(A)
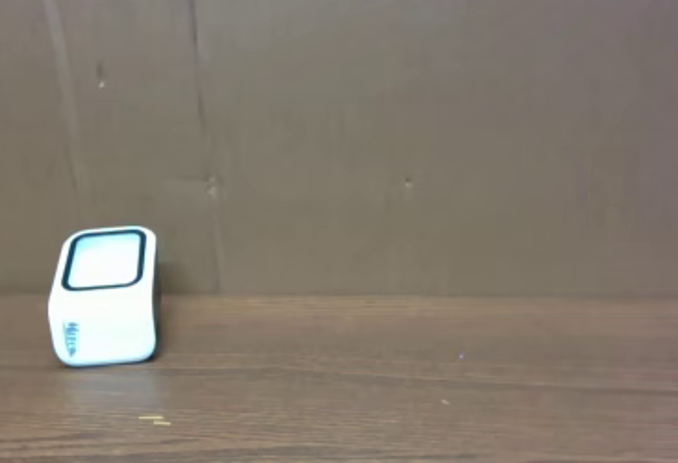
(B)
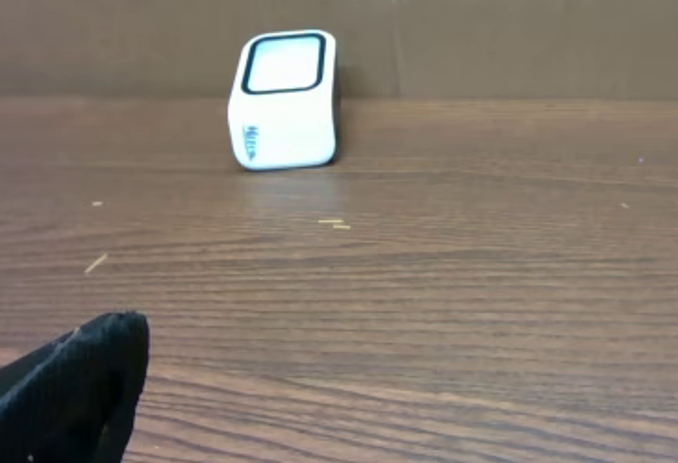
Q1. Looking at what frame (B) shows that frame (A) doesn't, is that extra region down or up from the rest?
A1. down

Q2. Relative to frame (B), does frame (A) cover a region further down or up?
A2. up

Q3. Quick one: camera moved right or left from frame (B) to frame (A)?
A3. right

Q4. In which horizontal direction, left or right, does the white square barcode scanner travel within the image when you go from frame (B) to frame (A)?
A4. left

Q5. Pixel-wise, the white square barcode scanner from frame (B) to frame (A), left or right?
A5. left

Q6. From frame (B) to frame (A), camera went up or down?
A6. up

